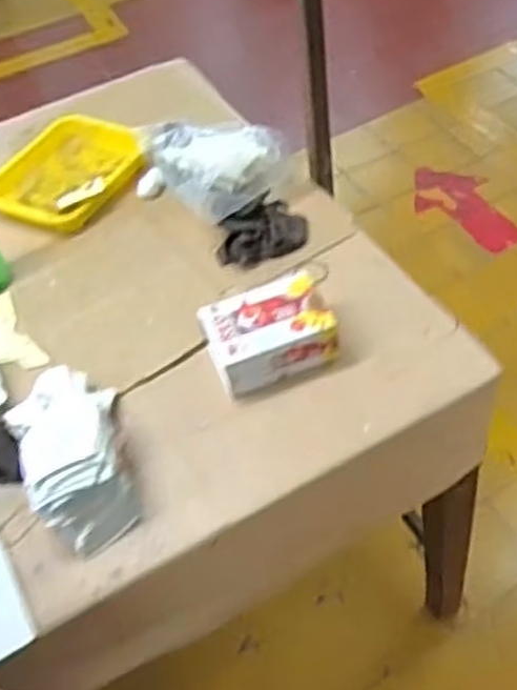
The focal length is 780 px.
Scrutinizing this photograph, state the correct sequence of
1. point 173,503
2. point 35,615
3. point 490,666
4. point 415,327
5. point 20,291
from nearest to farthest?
point 35,615
point 173,503
point 415,327
point 20,291
point 490,666

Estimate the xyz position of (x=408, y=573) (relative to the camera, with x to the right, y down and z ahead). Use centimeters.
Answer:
(29.3, 44.8, 148.1)

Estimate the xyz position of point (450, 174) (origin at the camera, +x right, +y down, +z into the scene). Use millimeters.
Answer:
(542, -479, 2185)

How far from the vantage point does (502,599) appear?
1.445 meters

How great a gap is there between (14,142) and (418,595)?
1.080m

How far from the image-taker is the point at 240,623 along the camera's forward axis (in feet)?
4.814

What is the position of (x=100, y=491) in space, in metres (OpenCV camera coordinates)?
(-0.175, 0.165, 0.885)

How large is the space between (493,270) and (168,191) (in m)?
1.082

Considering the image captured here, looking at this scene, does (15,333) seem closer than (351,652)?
Yes

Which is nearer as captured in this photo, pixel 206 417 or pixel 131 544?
pixel 131 544

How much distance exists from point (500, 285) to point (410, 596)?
2.882ft

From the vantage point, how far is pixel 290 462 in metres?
0.929

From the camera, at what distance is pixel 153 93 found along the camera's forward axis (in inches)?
54.96

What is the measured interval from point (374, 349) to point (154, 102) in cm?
66.5

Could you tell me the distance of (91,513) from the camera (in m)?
0.871

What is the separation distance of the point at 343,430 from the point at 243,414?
0.124 m

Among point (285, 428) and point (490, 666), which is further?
point (490, 666)

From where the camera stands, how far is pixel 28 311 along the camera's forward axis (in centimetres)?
109.6

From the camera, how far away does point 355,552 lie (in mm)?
1515

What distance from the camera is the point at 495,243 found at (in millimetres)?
2031

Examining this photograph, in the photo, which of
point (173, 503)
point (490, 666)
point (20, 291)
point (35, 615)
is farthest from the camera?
point (490, 666)

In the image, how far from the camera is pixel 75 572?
0.844 m

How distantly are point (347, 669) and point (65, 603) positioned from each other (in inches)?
32.47
